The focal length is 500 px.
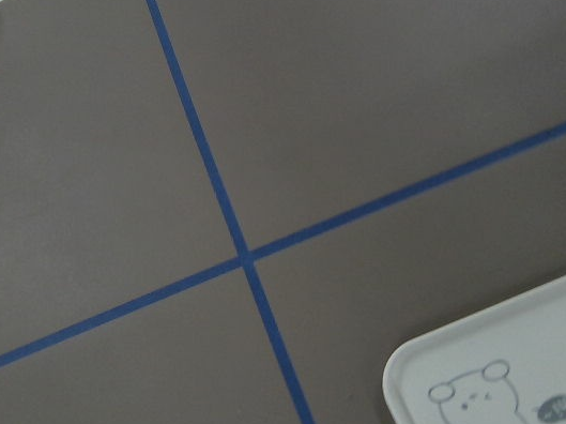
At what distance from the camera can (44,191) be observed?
47.2cm

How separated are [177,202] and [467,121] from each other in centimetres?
25.7

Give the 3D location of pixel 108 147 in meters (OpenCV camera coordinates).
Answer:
(-0.168, -0.062, 0.474)

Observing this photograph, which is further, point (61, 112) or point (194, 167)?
point (61, 112)

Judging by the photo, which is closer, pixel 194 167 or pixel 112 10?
pixel 194 167

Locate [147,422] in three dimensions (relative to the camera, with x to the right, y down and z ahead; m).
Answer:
(-0.109, 0.169, 0.394)

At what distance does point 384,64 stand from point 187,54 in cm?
19.0

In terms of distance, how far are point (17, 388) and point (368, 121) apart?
383mm

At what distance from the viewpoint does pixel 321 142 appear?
437 millimetres

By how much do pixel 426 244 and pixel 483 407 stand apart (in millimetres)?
123

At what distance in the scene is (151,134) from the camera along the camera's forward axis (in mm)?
469

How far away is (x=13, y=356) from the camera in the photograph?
43.0cm

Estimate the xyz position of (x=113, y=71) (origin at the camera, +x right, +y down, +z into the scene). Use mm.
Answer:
(-171, -143, 498)

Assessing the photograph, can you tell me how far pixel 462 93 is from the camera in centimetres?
42.7

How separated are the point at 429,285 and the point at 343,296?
66 millimetres

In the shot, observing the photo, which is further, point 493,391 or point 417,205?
point 417,205

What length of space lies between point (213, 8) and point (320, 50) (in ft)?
0.41

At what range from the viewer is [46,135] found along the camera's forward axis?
0.49m

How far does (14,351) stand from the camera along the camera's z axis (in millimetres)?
430

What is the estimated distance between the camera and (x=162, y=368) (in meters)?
0.40

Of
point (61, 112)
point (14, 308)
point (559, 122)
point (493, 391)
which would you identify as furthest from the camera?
point (61, 112)

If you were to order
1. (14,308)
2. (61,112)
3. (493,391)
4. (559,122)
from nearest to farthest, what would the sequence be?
(493,391), (559,122), (14,308), (61,112)

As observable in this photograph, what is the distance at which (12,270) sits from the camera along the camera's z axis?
0.45 metres
